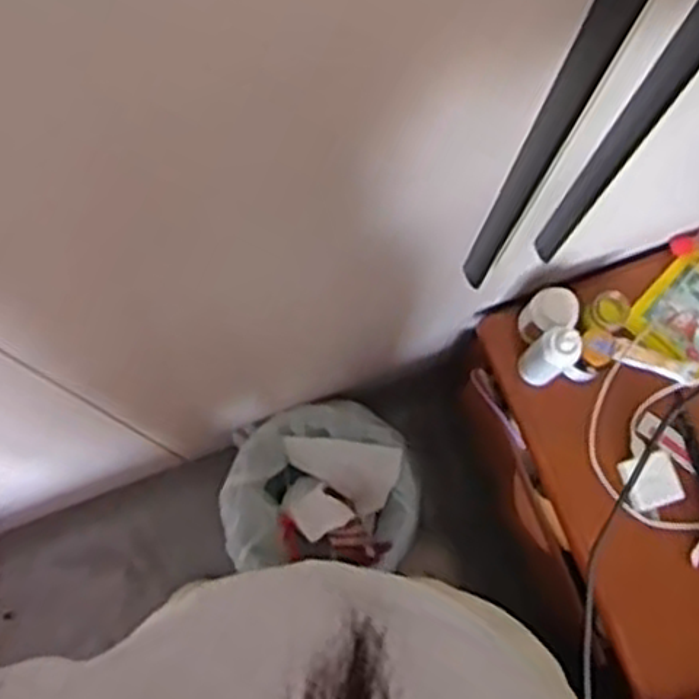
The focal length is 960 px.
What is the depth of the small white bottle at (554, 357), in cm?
105.3
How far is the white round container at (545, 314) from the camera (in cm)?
107.4
